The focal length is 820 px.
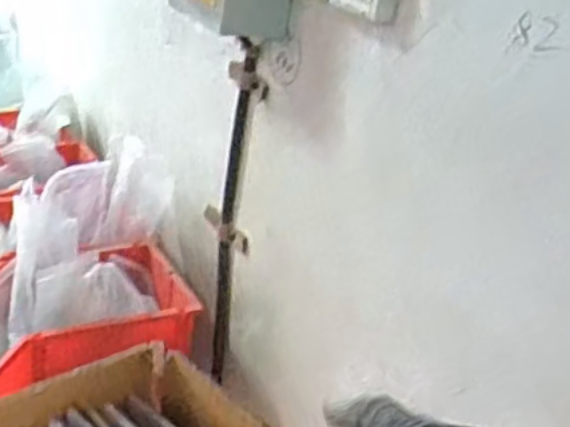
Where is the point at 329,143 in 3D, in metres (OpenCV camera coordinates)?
(0.050, -0.081, 0.947)

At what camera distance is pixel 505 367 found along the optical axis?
0.750 metres

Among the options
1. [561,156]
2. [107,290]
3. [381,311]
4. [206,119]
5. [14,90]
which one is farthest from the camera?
[14,90]

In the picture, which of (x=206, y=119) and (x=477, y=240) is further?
(x=206, y=119)

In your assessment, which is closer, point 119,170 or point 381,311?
point 381,311

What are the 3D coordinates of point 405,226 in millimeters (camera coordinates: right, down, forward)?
(122, 13, 847)

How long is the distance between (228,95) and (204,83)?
0.234 ft

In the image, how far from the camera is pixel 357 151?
35.59 inches

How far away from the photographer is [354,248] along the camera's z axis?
0.919m

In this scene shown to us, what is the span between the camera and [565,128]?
2.182 feet

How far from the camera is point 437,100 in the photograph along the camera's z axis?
2.591 feet

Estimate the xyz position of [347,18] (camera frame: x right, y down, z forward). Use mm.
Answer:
(68, -213, 898)

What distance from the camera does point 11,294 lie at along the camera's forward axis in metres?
1.092

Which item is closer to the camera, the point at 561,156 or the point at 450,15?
the point at 561,156

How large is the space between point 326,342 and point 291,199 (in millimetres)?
179

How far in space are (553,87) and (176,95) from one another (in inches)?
28.89

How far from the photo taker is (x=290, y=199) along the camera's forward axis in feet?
3.352

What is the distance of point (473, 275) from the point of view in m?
0.774

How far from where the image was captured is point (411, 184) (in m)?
0.834

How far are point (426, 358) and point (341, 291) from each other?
14.5 cm

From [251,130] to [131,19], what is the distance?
50.6cm

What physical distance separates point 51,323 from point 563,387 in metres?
0.646

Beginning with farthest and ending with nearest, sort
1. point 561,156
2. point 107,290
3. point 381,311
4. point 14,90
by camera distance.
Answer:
point 14,90
point 107,290
point 381,311
point 561,156
